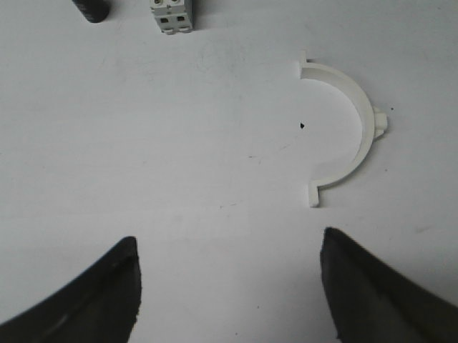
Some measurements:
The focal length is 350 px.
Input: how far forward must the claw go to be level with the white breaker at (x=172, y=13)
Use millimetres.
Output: 296 millimeters
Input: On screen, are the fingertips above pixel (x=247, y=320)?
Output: yep
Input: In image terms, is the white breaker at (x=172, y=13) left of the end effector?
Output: yep
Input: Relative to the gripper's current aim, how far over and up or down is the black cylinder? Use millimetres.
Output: left: 155 millimeters, up: 91 millimeters
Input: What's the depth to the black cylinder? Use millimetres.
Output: 389 millimeters
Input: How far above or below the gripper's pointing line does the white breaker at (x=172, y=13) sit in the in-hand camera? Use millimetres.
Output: up: 87 millimeters
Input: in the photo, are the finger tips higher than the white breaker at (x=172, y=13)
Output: nope
